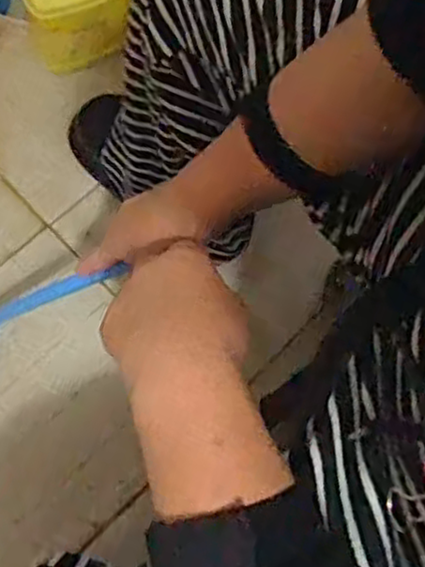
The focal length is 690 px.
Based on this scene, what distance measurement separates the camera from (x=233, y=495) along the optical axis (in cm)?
29.3

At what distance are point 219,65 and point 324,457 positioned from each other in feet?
0.88

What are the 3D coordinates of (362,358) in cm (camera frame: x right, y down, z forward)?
(8.3, 3.9, 41.5)

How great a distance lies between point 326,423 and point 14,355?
1.536ft

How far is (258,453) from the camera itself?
1.006ft

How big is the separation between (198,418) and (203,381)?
0.056ft

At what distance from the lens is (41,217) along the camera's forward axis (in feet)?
2.76

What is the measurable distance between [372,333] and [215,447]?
152mm

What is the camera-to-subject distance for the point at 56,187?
85.7cm

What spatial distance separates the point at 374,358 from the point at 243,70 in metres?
0.21

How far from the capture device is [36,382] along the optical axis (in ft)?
2.55

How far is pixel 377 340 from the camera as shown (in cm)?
41.3

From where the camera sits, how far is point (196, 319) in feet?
1.14

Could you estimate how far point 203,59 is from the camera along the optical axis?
49.0cm

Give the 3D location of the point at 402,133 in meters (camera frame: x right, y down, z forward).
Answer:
(0.094, -0.076, 0.349)

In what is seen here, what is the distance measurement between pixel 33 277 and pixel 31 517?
0.846 feet

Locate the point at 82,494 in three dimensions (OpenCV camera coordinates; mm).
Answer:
(-140, 217, 752)

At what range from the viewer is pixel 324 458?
0.40 meters
